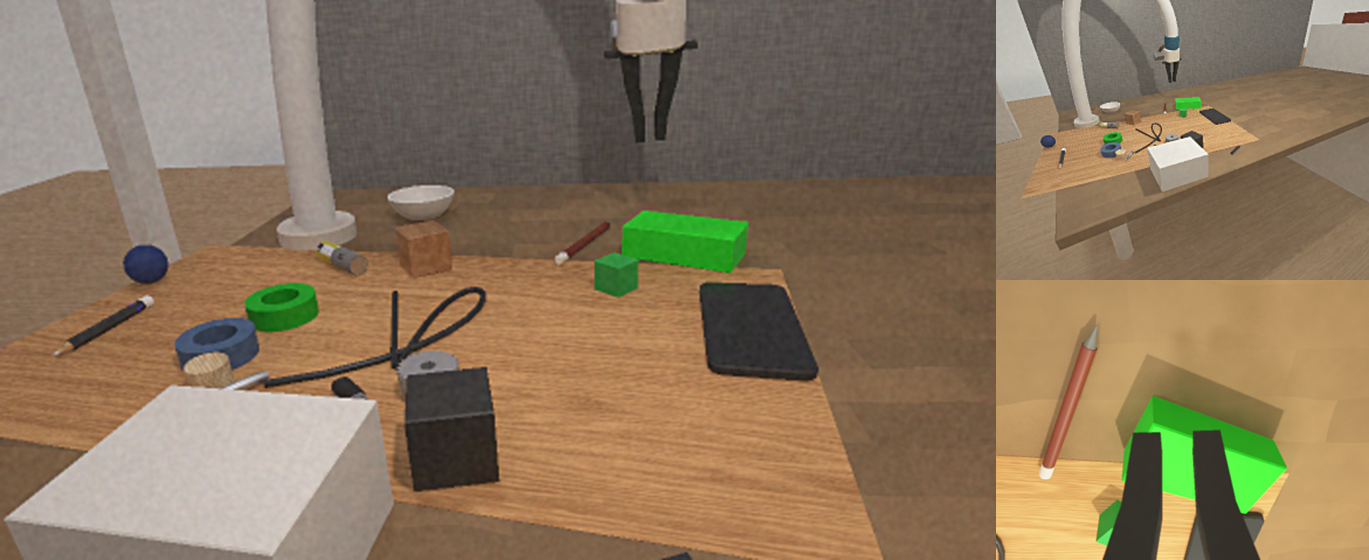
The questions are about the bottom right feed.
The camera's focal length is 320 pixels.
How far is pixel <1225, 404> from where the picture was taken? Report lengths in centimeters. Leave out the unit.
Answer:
23.3
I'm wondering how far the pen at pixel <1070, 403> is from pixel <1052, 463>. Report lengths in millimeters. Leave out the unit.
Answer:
58
